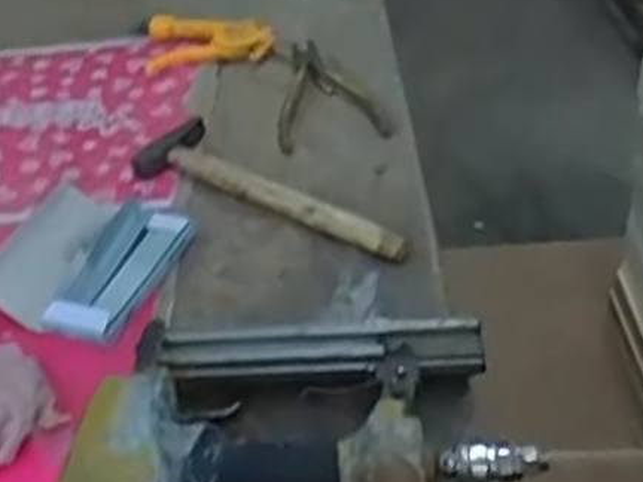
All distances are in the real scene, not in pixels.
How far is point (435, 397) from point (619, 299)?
371 mm

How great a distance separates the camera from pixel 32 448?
587mm

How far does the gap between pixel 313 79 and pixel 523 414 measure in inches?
15.62

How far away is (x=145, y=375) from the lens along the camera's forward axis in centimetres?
56.3

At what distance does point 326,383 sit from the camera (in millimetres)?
570

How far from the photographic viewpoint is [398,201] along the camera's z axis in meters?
0.739

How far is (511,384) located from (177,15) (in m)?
0.496

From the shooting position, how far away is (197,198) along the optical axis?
76.7cm

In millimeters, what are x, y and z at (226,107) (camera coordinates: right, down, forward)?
(-88, -124, 893)

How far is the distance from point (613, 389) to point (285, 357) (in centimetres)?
48.6

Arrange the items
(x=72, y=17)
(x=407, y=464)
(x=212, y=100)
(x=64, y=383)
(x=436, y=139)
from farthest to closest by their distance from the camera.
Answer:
(x=436, y=139) → (x=72, y=17) → (x=212, y=100) → (x=64, y=383) → (x=407, y=464)

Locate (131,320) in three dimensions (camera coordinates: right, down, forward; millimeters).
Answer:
(-129, 54, 654)

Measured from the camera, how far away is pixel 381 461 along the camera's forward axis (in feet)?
1.625

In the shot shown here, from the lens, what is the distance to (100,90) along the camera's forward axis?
2.974 ft

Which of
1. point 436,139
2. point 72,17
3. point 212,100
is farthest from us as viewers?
point 436,139

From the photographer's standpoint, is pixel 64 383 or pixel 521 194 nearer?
pixel 64 383

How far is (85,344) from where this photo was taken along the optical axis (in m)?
0.649

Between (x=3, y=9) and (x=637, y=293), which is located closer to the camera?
(x=637, y=293)

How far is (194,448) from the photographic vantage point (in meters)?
0.526

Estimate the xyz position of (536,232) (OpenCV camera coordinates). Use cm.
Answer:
(39.1, -1.5, 174.8)

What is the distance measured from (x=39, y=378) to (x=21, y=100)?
0.375m

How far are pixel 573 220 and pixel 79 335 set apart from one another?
1261 millimetres

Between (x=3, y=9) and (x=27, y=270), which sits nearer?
(x=27, y=270)
